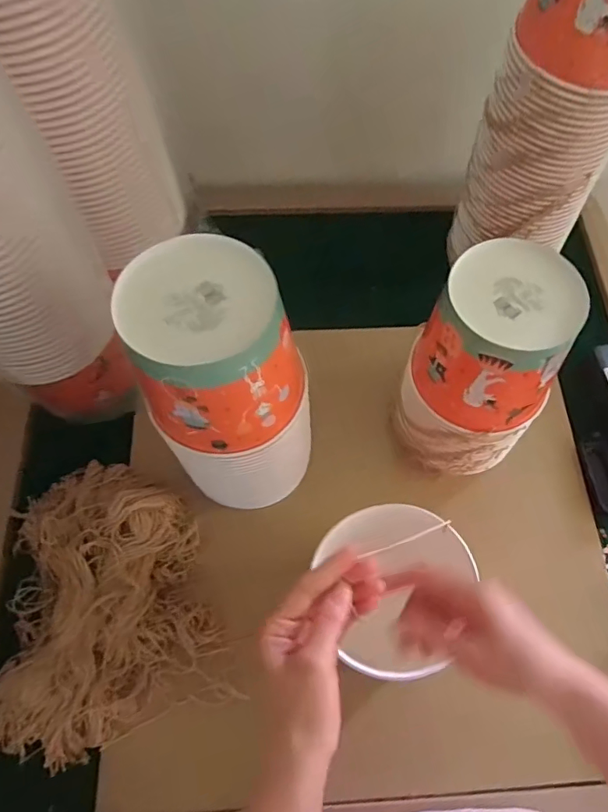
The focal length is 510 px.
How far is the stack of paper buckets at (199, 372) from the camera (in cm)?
53.3
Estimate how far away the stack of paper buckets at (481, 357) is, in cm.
58.6
